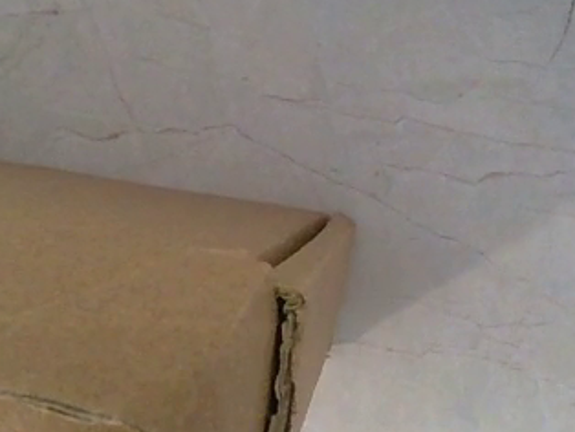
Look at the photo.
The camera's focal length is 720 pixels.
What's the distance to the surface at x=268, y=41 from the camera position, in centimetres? About 26.6 cm.
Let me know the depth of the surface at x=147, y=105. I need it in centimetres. Approximately 27.2 cm.
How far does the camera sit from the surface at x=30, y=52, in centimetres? Approximately 27.7 cm.
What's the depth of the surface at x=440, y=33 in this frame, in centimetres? Its depth is about 25.9 cm.
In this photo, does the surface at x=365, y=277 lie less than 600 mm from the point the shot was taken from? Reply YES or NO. YES.
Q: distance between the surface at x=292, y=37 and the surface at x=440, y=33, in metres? Around 0.051 m, point to point.
